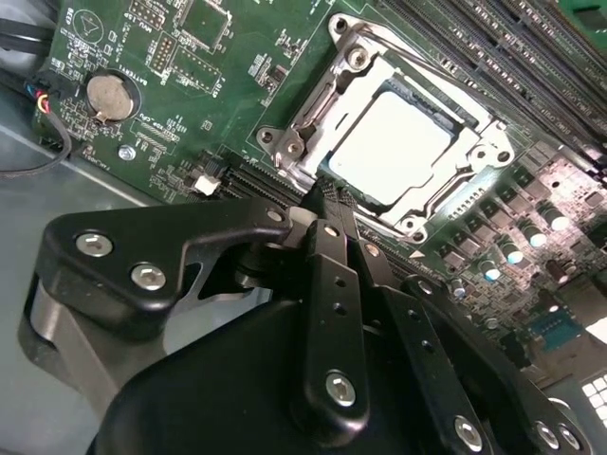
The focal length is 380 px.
> What distance separates the spot at pixel [395, 404] from the camera?
I'd estimate 72 millimeters.
> distance from the spot at pixel [312, 278] to the spot at pixel [322, 248]?
The distance is about 19 millimeters.
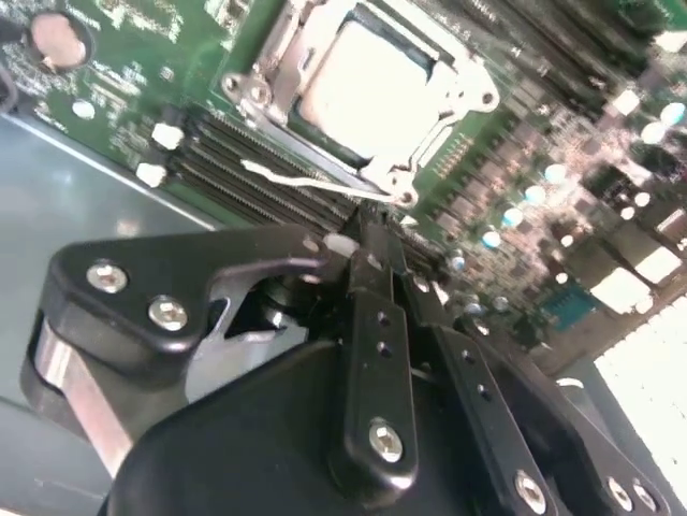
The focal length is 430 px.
> What distance separates the spot at pixel [544, 326] from the camera?
I'd estimate 236 millimeters.
> distance from the spot at pixel [246, 283] to the spot at pixel [544, 326]?
The distance is about 198 millimeters.
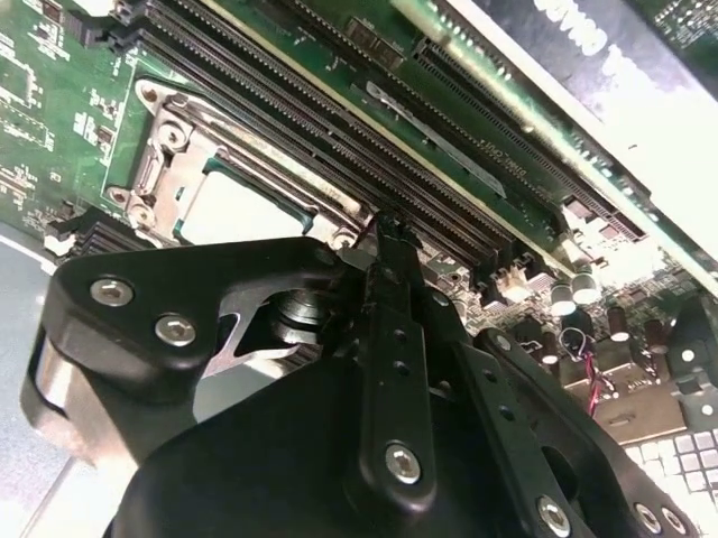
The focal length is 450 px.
> What distance separates the spot at pixel [603, 358] from the camera?
I'd estimate 179 millimeters.
> distance from the spot at pixel [178, 57] to the spot at pixel [350, 427]?
The distance is about 117 millimeters.
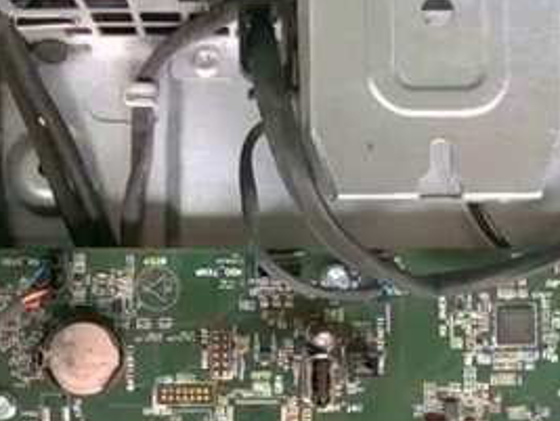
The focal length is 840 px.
> What distance separates the spot at pixel [160, 21] from the camera?
I'd estimate 229 millimeters.
> distance from the spot at pixel [428, 413] to the spot at pixel [70, 93]?
The distance is about 142 millimeters.
